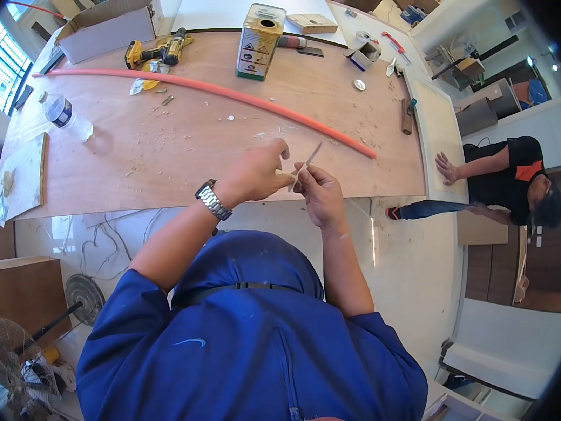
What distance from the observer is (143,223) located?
3.961 feet

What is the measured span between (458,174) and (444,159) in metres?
0.11

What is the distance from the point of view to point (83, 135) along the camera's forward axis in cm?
44.0

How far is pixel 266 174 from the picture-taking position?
32.2 cm

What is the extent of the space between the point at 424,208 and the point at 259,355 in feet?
5.72

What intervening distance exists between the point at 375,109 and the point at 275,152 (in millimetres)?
677

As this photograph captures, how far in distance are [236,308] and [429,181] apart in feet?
3.11

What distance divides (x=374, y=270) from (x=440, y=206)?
75.7 centimetres

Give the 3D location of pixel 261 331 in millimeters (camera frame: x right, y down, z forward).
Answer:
(-18, 125, 199)

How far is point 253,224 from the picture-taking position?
4.506 feet

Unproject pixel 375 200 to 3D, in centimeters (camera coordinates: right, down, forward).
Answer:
(77.7, -8.4, 163.9)

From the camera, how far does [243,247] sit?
1.142 feet

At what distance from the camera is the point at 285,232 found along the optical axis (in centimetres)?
145.7

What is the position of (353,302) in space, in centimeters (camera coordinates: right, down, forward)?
(14.0, 17.1, 36.5)

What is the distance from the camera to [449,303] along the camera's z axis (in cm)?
198.2

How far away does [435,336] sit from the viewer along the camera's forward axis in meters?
2.00

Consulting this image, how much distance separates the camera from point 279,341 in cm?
19.1

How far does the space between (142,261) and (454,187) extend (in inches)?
50.54
